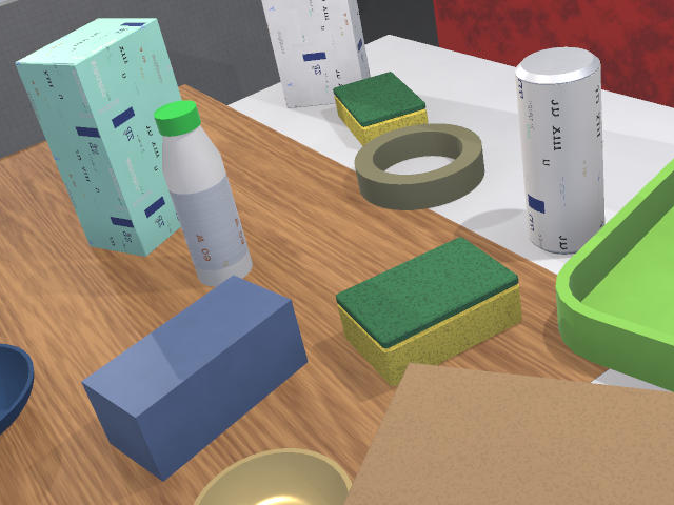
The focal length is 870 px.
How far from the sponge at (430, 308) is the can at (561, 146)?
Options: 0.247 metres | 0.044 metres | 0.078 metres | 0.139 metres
0.139 metres
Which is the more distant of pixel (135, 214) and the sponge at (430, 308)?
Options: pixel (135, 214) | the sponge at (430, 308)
pixel (135, 214)
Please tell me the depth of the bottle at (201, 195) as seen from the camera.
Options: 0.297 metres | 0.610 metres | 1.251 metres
0.610 metres
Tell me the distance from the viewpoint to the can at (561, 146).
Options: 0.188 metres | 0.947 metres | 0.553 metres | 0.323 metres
0.553 metres
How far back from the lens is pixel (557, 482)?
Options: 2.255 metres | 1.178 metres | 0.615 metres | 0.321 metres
0.321 metres
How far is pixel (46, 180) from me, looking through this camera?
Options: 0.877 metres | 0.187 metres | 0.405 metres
0.877 metres
